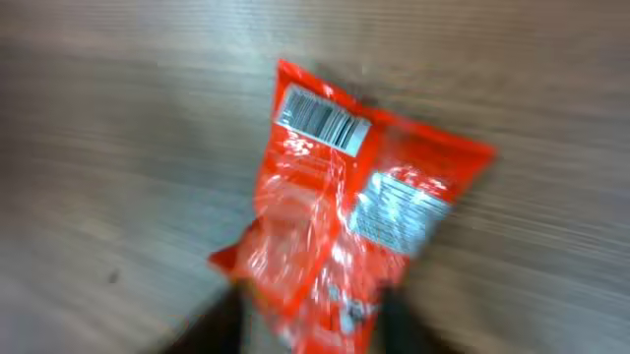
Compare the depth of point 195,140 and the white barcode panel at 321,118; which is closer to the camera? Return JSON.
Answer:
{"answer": "white barcode panel at 321,118"}
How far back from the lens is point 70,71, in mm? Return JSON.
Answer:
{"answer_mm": 239}
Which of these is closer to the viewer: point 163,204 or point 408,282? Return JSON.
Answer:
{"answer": "point 408,282"}
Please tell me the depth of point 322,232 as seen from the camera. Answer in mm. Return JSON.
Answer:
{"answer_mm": 157}
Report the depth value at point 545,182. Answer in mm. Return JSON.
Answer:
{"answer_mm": 152}
